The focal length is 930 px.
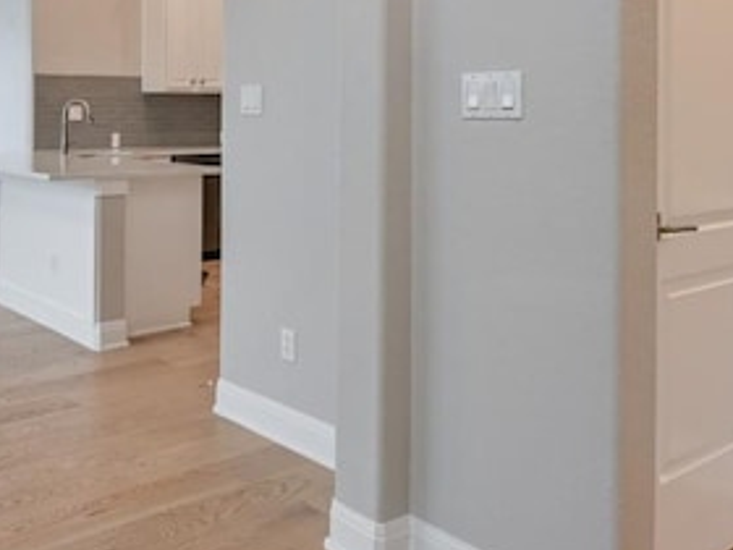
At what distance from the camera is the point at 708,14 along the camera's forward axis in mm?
2491

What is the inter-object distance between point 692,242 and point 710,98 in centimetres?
38

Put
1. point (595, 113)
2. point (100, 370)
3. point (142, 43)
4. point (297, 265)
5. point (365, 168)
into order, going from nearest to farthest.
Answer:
point (595, 113)
point (365, 168)
point (297, 265)
point (100, 370)
point (142, 43)

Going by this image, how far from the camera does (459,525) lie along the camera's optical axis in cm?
241

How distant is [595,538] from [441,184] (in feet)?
2.90

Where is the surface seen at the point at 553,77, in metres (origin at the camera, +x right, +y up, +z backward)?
(0.40, 0.43, -2.09)

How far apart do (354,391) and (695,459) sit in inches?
34.7

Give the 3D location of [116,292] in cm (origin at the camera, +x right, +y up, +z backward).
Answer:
(-131, -9, -477)

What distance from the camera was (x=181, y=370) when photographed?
4.39 m

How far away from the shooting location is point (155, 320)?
5083mm

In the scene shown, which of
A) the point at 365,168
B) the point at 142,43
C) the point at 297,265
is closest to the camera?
the point at 365,168

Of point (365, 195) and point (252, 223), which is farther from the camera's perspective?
point (252, 223)

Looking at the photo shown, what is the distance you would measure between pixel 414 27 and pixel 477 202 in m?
0.49

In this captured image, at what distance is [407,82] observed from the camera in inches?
94.5

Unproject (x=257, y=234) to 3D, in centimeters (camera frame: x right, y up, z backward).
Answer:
(-42, 15, -349)

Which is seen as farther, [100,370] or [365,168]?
[100,370]

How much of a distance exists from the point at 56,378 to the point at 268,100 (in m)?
1.73

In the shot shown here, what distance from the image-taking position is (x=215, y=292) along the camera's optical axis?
6.47 meters

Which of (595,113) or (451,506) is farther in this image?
(451,506)

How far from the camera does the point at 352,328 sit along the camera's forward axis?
2.51 m

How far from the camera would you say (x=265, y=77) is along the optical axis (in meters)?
3.39

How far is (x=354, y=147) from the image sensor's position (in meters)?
2.45

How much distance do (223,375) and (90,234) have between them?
1.43 m
